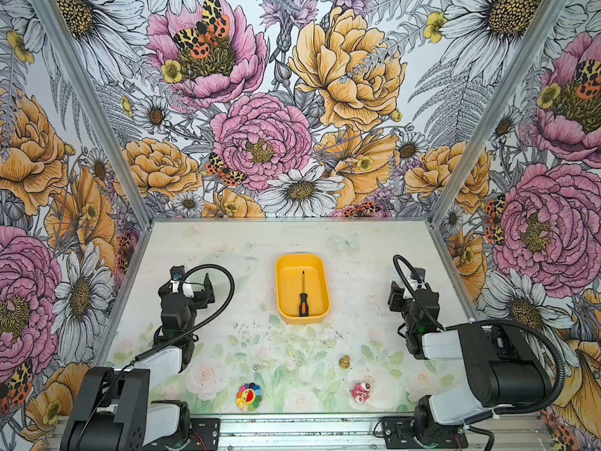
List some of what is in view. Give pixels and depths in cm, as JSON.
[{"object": "screwdriver with orange-black handle", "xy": [304, 311], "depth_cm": 94.4}, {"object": "yellow plastic bin", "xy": [289, 277], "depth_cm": 105.4}, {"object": "pink strawberry toy", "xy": [360, 391], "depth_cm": 77.8}, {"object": "rainbow flower toy", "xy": [249, 396], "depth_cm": 79.9}, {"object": "small gold bell", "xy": [344, 363], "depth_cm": 85.0}]
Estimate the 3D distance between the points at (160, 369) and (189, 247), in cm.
64.3
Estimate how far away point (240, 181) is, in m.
1.14
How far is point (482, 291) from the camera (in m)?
1.00
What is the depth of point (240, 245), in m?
1.17
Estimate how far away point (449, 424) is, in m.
0.63
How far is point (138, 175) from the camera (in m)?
1.11
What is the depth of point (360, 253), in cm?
114.3
